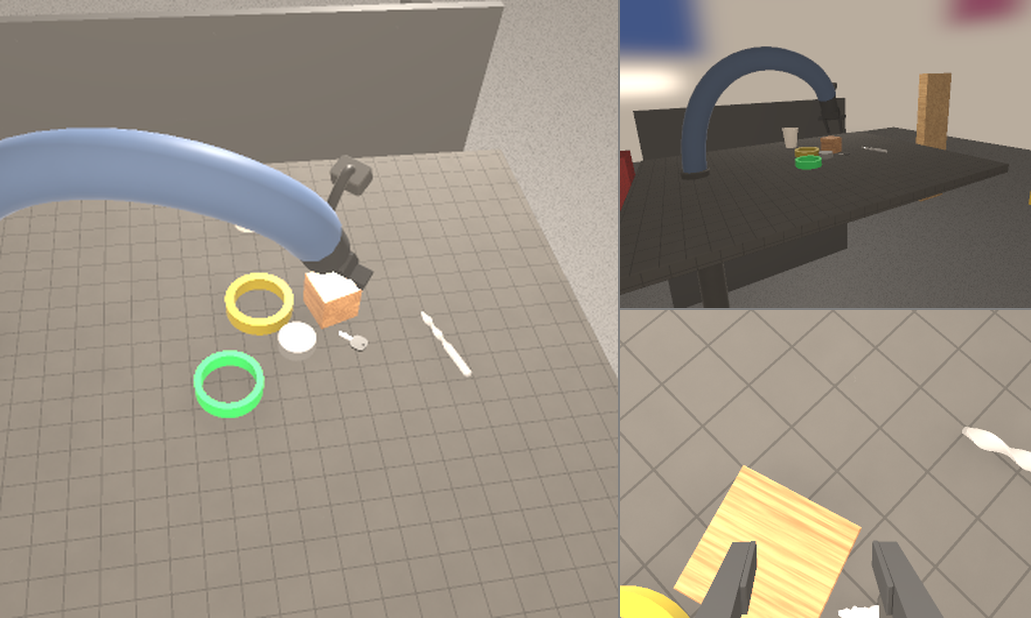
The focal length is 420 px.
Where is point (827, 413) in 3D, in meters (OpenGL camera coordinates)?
(0.001, 0.033, -0.266)

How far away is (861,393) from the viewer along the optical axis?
27.1 cm

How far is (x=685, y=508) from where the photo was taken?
0.246 meters

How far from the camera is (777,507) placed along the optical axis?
0.623 ft

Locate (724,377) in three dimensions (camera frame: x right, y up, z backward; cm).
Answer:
(-6.6, 5.7, -26.4)

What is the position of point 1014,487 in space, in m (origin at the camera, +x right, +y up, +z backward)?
(0.115, -0.014, -0.268)

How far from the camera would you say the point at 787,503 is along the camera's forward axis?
191 mm

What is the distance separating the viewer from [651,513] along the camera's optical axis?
243 mm

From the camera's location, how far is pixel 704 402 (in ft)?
0.852

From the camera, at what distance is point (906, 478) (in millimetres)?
262

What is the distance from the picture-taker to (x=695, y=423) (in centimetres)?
25.6

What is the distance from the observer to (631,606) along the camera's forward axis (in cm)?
21.0
